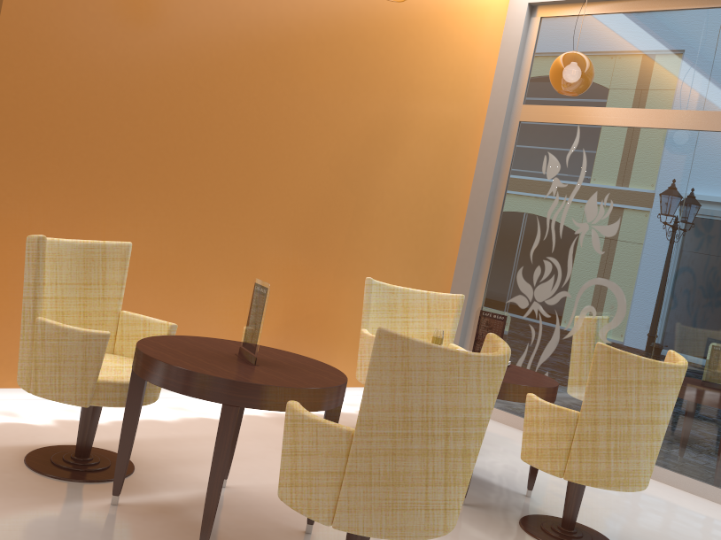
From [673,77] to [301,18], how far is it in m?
2.77

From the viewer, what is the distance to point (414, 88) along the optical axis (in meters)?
6.08

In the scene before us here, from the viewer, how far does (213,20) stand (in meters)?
4.76

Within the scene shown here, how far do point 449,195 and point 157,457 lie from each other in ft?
11.6

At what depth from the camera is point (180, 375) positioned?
9.47 feet

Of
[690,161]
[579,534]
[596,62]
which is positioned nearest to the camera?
[579,534]

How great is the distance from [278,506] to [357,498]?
47.9 inches

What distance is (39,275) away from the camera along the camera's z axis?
3333 mm

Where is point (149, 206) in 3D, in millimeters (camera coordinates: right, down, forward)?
(-1248, -375, 4677)

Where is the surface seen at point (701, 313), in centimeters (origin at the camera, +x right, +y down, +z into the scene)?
(237, 30, 540)

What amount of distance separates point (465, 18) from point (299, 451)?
4731mm

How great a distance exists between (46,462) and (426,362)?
2.05 meters

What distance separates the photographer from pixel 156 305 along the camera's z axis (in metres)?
4.83

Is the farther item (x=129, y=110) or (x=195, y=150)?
(x=195, y=150)

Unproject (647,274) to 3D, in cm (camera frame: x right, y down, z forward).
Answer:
(211, 4, 570)

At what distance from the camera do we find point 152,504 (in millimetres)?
3350

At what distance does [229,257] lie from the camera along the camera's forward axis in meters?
5.14

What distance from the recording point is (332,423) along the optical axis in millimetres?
2519

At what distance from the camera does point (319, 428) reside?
253 cm

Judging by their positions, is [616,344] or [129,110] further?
[616,344]

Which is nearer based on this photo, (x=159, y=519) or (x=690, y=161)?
(x=159, y=519)

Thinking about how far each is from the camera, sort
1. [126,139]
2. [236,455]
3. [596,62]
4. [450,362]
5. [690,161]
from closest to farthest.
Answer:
[450,362] < [236,455] < [126,139] < [690,161] < [596,62]

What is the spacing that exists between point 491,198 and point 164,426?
3.46 metres
